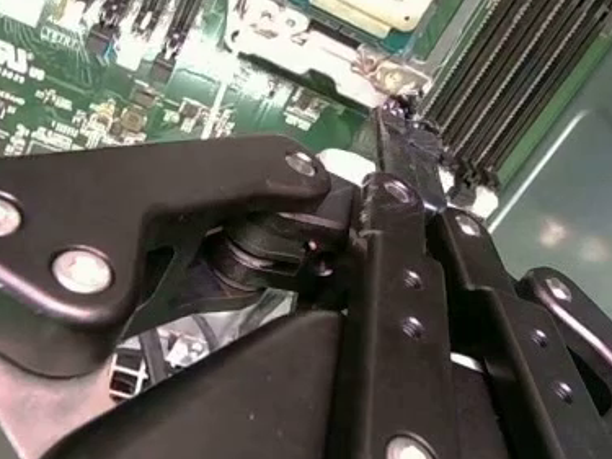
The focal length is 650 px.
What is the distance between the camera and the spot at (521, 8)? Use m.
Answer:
0.211 m
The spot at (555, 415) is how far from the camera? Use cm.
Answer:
7.9 cm
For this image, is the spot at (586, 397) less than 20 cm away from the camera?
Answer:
Yes
